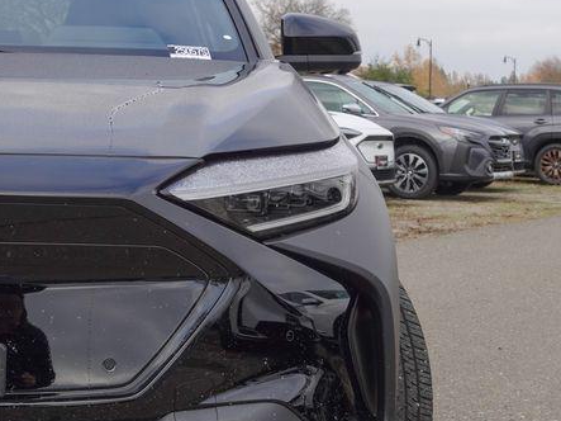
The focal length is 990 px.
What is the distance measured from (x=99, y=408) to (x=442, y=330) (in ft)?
12.1

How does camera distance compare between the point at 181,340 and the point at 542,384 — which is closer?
the point at 181,340

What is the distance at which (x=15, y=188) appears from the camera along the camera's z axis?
164 centimetres

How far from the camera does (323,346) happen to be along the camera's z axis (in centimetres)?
178

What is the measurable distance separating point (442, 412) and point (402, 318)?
1567mm

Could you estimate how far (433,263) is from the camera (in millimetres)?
7483

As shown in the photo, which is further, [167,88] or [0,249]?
[167,88]

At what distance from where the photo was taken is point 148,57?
2.48m

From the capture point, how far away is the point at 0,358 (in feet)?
5.46

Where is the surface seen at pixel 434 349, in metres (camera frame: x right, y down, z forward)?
(0.74, 0.66, 4.73)

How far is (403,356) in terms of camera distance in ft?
7.29

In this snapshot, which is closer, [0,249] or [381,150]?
[0,249]

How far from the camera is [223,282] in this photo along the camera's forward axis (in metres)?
1.73

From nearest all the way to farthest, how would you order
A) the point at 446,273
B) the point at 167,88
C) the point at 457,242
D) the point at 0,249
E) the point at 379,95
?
the point at 0,249 < the point at 167,88 < the point at 446,273 < the point at 457,242 < the point at 379,95

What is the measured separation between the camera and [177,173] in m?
1.74

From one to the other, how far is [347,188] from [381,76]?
234 ft

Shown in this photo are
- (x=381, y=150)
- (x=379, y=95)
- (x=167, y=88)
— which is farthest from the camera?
(x=379, y=95)

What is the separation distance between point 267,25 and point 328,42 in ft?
190

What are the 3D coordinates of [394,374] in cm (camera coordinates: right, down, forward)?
(21, 31, 186)

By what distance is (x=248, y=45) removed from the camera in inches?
109

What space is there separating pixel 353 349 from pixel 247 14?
1.44 metres

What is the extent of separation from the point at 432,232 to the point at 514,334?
170 inches

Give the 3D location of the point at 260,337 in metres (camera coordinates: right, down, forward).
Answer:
(-0.04, 0.22, 1.74)
